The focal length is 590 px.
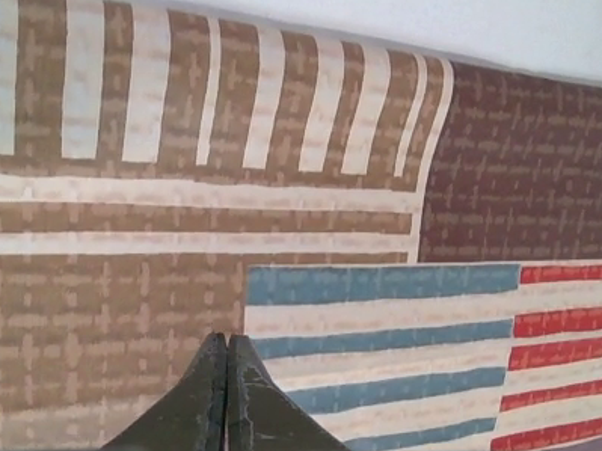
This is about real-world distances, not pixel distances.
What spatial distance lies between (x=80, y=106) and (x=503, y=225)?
0.662ft

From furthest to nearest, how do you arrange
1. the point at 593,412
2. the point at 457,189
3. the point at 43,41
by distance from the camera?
the point at 593,412 > the point at 457,189 > the point at 43,41

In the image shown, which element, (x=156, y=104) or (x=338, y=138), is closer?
(x=156, y=104)

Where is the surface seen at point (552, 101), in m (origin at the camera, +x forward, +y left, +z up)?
(0.290, -0.115, 0.056)

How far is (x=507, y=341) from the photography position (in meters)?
0.31

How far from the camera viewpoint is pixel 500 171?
0.28 meters

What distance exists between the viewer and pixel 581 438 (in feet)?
1.14

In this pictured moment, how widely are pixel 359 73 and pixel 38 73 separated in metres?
0.12

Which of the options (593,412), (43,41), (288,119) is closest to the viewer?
(43,41)

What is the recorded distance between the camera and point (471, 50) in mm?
268

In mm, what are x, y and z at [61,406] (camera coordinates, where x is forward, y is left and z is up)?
(196, 85, -64)

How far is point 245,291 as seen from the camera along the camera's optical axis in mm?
227

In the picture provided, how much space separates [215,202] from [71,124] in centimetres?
5.8

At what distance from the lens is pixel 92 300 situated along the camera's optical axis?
7.76 inches

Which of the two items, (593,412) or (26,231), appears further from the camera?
(593,412)

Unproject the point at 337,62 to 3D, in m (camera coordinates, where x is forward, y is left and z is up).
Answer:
(0.228, -0.013, 0.060)

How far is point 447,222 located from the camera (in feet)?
0.90

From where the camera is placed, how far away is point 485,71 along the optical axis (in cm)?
26.7

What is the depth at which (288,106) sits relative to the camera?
22.1 cm

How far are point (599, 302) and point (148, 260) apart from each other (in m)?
0.26

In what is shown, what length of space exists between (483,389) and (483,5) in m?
0.18

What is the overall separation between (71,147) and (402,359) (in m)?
0.17

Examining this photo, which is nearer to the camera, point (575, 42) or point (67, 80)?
point (67, 80)
